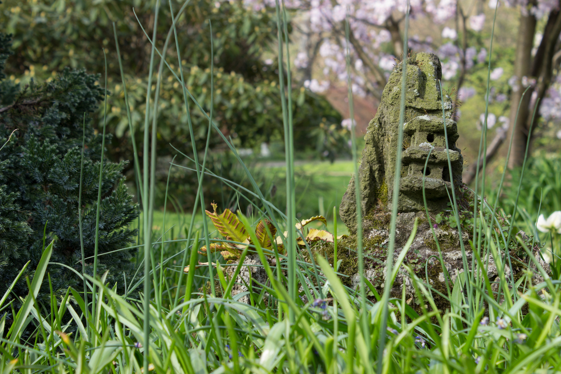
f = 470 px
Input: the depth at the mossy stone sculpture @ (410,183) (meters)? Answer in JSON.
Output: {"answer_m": 0.898}
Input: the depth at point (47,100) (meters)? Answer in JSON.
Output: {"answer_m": 1.094}
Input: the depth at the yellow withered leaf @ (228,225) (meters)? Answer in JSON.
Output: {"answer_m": 0.957}
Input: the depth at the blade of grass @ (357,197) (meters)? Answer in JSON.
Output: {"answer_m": 0.532}
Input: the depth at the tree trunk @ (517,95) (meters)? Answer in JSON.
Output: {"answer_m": 2.716}
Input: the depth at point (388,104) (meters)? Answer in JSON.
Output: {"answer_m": 0.978}
